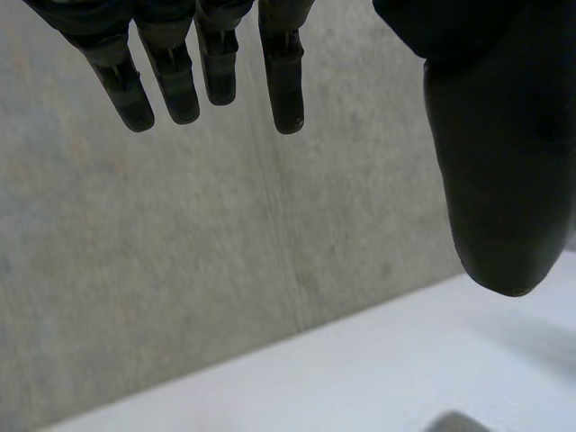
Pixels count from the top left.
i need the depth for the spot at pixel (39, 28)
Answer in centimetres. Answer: 54.4 centimetres
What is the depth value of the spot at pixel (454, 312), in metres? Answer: 0.664 metres
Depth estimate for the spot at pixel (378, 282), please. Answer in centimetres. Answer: 76.7 centimetres
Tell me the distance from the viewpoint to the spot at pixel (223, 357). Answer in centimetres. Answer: 67.1 centimetres
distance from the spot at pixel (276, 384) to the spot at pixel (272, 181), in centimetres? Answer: 35.8 centimetres
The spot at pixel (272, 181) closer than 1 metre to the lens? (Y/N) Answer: Y
